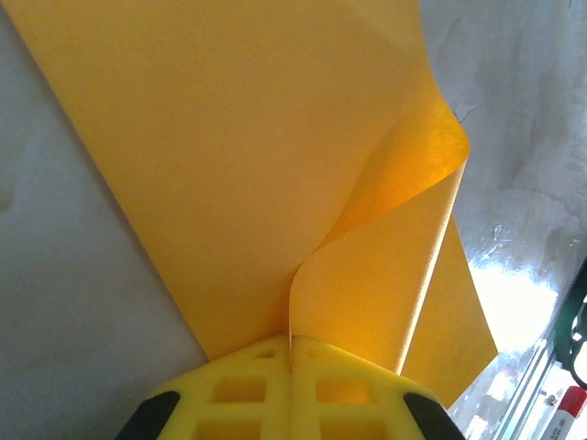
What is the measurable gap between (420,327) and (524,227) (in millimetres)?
105

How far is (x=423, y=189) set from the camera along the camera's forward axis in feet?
0.388

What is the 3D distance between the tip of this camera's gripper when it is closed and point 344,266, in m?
0.027

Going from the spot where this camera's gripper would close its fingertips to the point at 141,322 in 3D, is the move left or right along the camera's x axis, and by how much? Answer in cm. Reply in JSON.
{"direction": "left", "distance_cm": 2.9}

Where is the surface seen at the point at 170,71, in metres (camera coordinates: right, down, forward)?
(-0.021, -0.027, 0.063)

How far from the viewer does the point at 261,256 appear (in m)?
0.084

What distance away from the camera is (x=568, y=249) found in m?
0.269

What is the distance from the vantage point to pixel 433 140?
0.119m

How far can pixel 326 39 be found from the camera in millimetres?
84

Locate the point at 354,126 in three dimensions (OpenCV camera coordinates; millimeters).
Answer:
(18, -25, 95)

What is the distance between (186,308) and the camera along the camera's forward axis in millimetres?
74

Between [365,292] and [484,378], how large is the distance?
0.488 ft

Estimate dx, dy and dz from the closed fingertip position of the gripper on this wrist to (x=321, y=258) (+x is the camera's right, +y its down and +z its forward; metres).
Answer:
(0.008, -0.025, 0.001)

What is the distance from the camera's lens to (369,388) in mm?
69

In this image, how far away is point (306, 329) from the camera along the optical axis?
0.308 ft

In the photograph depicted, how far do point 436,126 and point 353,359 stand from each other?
0.082 meters

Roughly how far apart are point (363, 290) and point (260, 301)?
34mm

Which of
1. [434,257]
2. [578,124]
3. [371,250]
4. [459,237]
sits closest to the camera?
[371,250]

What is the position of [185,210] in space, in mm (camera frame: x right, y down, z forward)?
(-20, -2, 70)

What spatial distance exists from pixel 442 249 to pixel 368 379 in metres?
0.086

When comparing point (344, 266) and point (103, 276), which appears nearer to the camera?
point (103, 276)

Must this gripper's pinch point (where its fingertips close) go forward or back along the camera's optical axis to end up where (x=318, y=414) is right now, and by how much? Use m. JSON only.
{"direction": "back", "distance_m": 0.035}

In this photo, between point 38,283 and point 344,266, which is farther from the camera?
point 344,266

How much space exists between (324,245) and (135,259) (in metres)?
0.048

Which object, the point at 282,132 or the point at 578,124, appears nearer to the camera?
the point at 282,132

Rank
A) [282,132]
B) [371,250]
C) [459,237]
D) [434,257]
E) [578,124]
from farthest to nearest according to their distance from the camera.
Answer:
[578,124] → [459,237] → [434,257] → [371,250] → [282,132]

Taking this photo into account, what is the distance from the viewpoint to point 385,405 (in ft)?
0.198
